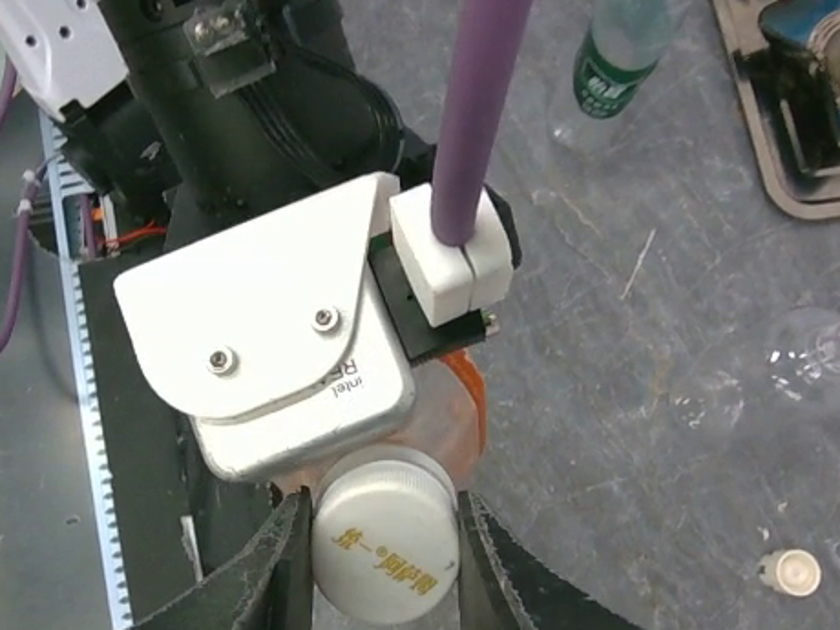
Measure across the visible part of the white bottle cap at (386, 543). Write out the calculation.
Real span ≈ 3.5 cm
Edges: (386, 446), (386, 625)
Apparent span = 625 − 446 = 179 px
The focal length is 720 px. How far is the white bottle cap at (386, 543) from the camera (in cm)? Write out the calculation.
Depth = focal length × real span / apparent span = 720 × 3.5 / 179 = 14.1 cm
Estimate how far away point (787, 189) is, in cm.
58.6
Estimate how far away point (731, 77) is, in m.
0.61
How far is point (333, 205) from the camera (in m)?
0.13
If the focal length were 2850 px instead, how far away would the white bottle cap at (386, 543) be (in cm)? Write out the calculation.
Depth = focal length × real span / apparent span = 2850 × 3.5 / 179 = 55.7 cm
